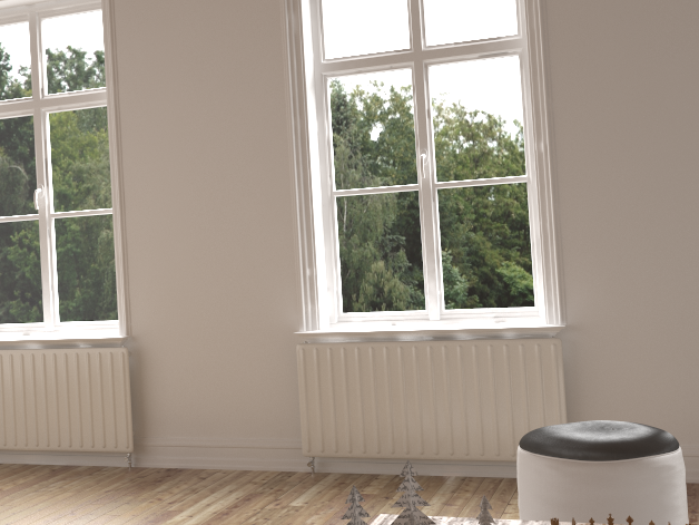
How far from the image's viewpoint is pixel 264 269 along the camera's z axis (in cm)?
481

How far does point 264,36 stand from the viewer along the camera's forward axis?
15.6 ft

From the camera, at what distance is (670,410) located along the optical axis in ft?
14.0

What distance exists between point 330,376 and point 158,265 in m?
1.07

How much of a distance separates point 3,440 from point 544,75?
10.9 ft

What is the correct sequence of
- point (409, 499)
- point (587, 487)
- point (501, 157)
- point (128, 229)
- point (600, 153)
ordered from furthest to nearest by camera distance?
point (128, 229), point (501, 157), point (600, 153), point (587, 487), point (409, 499)

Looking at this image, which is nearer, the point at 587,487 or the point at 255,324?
the point at 587,487

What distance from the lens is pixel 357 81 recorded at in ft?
15.9

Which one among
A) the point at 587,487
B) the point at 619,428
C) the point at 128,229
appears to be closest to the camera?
the point at 587,487

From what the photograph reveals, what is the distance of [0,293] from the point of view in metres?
5.53

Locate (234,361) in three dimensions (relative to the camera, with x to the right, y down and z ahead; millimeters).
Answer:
(-570, 488, 4873)

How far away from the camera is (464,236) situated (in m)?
4.72

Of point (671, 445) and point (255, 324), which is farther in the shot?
point (255, 324)

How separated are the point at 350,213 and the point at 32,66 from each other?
2.02 metres

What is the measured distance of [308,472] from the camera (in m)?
4.75

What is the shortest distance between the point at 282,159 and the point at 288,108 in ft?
0.82

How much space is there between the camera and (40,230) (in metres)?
5.39

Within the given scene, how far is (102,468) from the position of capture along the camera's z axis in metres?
5.04

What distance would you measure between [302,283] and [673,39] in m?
1.97

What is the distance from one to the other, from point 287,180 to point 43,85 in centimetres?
164

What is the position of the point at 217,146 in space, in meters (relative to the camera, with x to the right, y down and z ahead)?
(-0.66, -0.58, 4.86)

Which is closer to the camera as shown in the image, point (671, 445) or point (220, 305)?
point (671, 445)

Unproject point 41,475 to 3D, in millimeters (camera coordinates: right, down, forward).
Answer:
(-1551, 1072, 4941)
